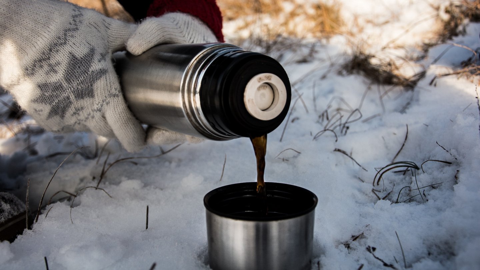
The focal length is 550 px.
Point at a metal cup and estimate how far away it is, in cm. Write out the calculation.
Pixel: (260, 228)
Opposite edges: (207, 227), (313, 226)
Size in the image = sqrt((313 - 207)^2 + (227 - 226)^2) = 106 px
Real size: about 6.5 cm
Depth = focal length * real size / size in the image = 550 * 6.5 / 106 = 33.7 cm
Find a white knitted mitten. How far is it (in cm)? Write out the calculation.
Pixel: (169, 35)
Opposite edges: (164, 143), (172, 12)
Size in the image = sqrt((172 - 164)^2 + (143 - 12)^2) = 131 px
Real size: about 11.4 cm
Depth = focal length * real size / size in the image = 550 * 11.4 / 131 = 47.9 cm
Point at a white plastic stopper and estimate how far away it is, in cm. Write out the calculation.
Pixel: (265, 96)
Opposite edges: (261, 119), (268, 73)
Size in the image = sqrt((268 - 261)^2 + (119 - 73)^2) = 47 px
Real size: about 2.9 cm
Depth = focal length * real size / size in the image = 550 * 2.9 / 47 = 33.9 cm
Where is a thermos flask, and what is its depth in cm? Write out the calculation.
Pixel: (206, 89)
Opposite edges: (121, 80), (289, 99)
Size in the image = sqrt((289 - 121)^2 + (99 - 80)^2) = 169 px
Real size: about 11.2 cm
Depth = focal length * real size / size in the image = 550 * 11.2 / 169 = 36.4 cm
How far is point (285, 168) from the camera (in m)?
0.49
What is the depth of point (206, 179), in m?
0.49
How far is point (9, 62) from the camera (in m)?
0.43
